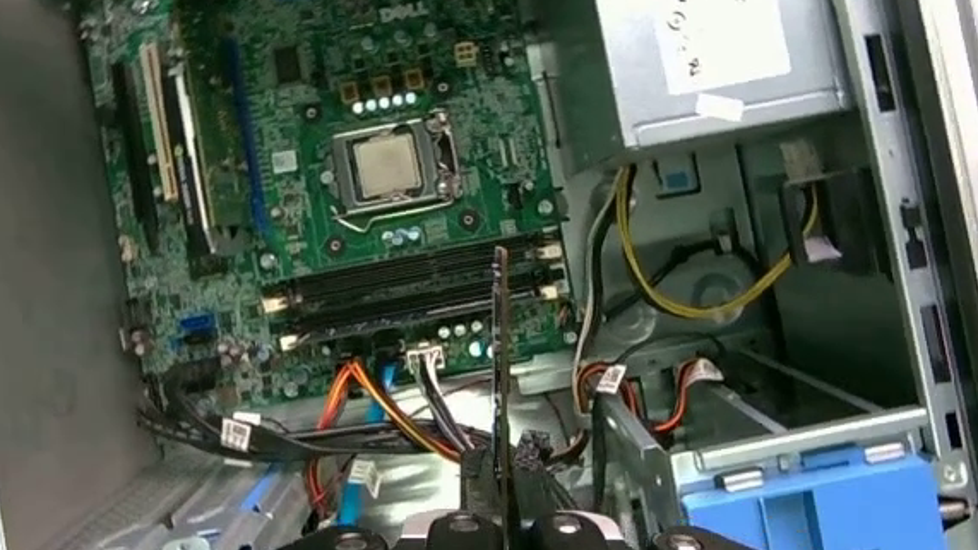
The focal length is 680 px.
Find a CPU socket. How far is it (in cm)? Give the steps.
Position in the image: (398, 165)
Endpoints: (337, 177), (454, 153)
Apparent span = sqrt((454 - 337)^2 + (177 - 153)^2) = 119 px
Physical span ≈ 6.6 cm
Distance from the camera = focal length * physical span / apparent span = 680 * 6.6 / 119 = 37.7 cm
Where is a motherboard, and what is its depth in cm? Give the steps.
Position in the image: (326, 139)
Endpoints: (111, 193), (544, 132)
Apparent span = sqrt((544 - 111)^2 + (193 - 132)^2) = 437 px
Physical span ≈ 24.4 cm
Distance from the camera = focal length * physical span / apparent span = 680 * 24.4 / 437 = 38.0 cm
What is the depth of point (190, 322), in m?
0.367
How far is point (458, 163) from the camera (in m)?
0.374
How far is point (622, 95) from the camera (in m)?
0.235
